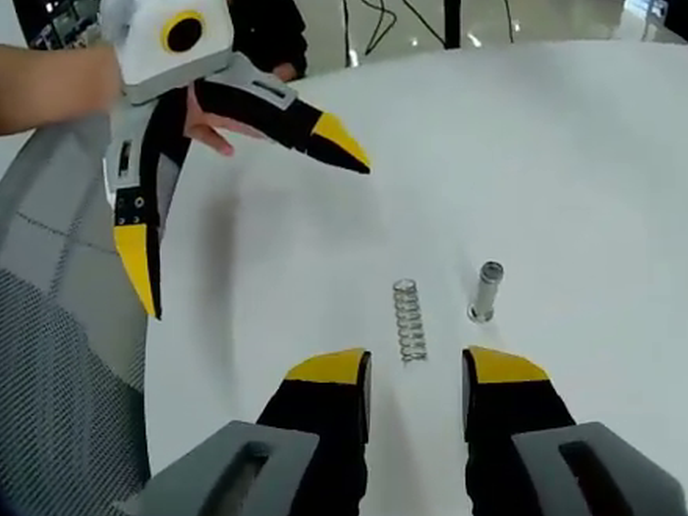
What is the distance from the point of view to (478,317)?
19.0 cm

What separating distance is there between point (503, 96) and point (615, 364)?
0.982ft

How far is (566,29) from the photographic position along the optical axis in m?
1.939

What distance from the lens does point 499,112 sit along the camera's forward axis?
11.60 inches

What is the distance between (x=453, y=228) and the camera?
0.777ft

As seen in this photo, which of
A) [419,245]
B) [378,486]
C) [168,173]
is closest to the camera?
[378,486]

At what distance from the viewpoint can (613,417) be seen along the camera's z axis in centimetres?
13.5

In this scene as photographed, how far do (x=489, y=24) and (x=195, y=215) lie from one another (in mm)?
2979

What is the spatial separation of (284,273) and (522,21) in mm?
3224

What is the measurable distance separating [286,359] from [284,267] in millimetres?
73

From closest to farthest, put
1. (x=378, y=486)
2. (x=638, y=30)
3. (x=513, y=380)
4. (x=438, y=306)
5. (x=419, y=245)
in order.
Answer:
1. (x=513, y=380)
2. (x=378, y=486)
3. (x=438, y=306)
4. (x=419, y=245)
5. (x=638, y=30)

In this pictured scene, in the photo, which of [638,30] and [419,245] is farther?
[638,30]

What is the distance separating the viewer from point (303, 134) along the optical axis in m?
0.204

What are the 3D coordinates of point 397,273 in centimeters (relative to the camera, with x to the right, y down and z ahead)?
(3.7, 1.1, 22.9)

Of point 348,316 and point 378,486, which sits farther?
point 348,316

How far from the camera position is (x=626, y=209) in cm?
20.0

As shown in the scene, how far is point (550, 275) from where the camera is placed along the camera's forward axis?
19.7 centimetres

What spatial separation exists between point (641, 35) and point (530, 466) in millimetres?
4069

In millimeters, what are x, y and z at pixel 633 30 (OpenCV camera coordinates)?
(2943, -2300, 1817)

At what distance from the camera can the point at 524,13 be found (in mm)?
2193

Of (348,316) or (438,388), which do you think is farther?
(348,316)

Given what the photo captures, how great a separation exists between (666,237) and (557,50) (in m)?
0.349

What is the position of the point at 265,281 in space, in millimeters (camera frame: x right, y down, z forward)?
(-60, 19, 252)
